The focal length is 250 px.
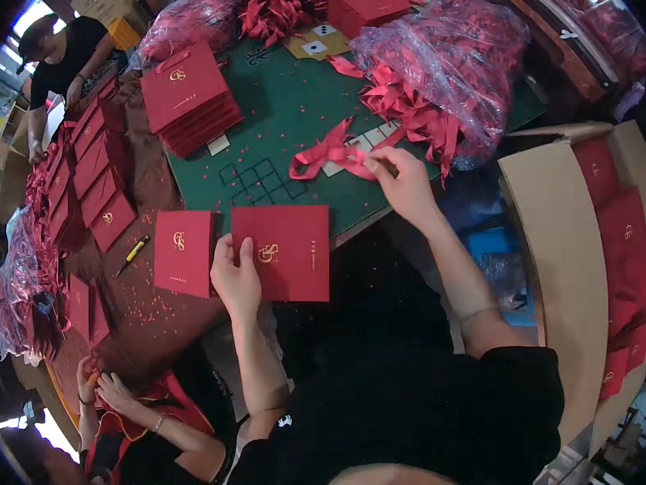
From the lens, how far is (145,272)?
393 millimetres

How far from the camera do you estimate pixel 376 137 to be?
385 millimetres

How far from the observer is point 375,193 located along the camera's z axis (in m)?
0.378

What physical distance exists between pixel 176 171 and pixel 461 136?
517mm

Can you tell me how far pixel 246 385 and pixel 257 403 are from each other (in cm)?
3.4

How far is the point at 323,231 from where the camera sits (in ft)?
1.179

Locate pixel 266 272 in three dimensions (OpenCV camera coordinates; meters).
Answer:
(-0.084, 0.045, 0.360)

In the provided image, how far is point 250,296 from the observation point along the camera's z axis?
1.021 ft

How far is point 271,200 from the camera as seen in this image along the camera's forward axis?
37.9 cm

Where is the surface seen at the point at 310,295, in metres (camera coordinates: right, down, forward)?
(-0.018, 0.078, 0.357)

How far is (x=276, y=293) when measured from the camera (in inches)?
14.32

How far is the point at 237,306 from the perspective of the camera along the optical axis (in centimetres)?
30.9

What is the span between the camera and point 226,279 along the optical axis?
304 mm

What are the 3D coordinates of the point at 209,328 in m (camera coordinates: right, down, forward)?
(-0.206, 0.154, 0.397)

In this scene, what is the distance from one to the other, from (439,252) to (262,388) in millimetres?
333
